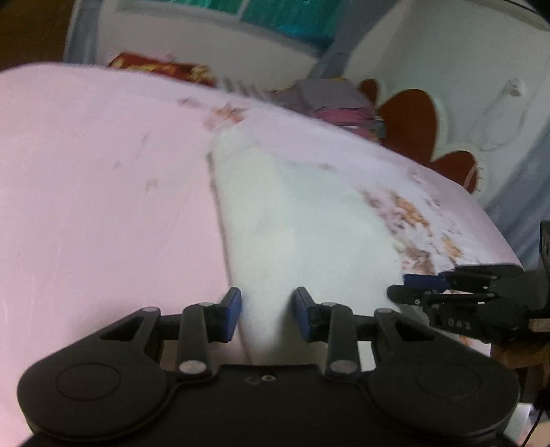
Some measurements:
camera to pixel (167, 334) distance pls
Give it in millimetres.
92 mm
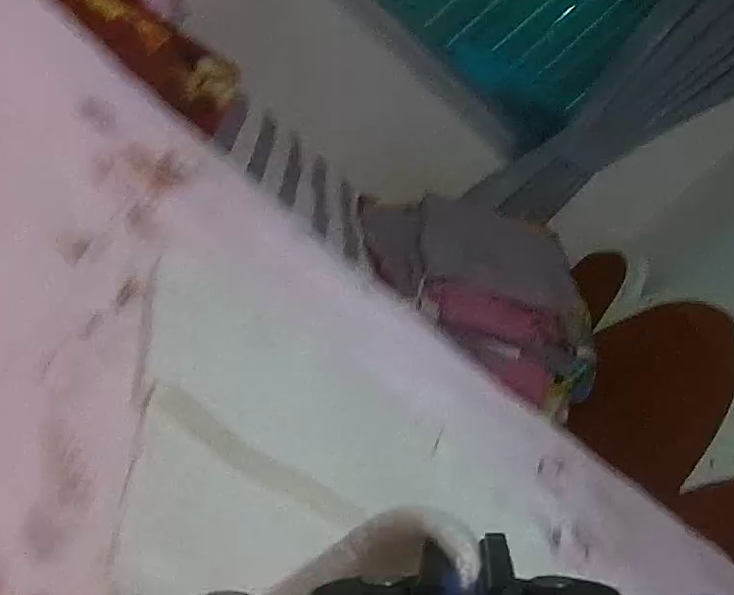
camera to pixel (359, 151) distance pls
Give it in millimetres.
2104 mm
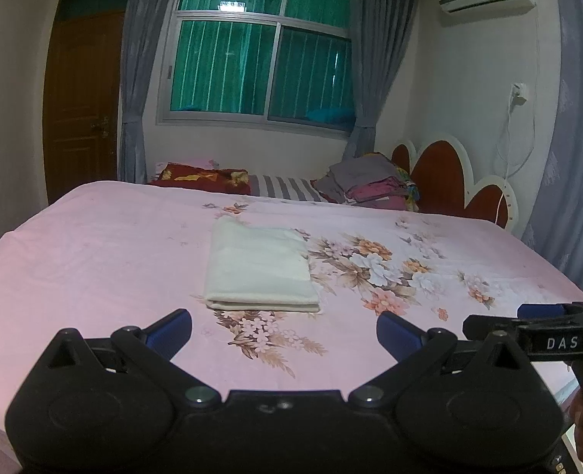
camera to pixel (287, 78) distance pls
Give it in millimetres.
2052 mm
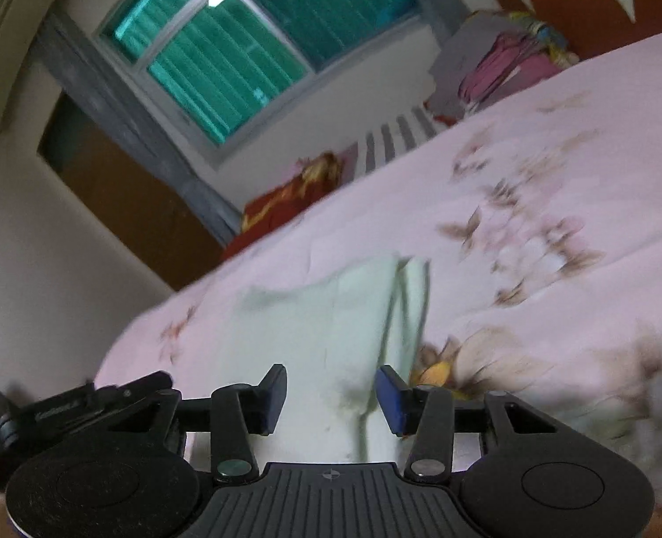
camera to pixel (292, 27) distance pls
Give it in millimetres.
1465 mm
